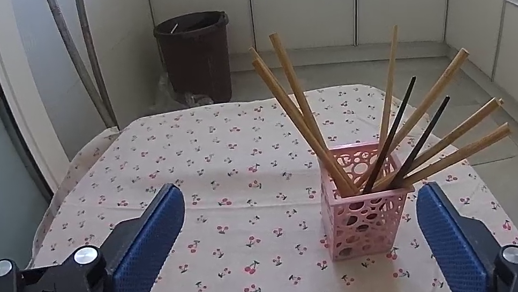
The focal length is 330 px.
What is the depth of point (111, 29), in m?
0.853
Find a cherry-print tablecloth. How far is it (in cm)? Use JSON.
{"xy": [249, 287], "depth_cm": 29.4}
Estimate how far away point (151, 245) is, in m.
0.081
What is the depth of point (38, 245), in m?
0.314
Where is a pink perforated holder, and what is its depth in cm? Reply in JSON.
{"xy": [365, 212], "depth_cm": 28.4}
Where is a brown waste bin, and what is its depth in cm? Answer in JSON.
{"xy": [196, 57], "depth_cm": 98.8}
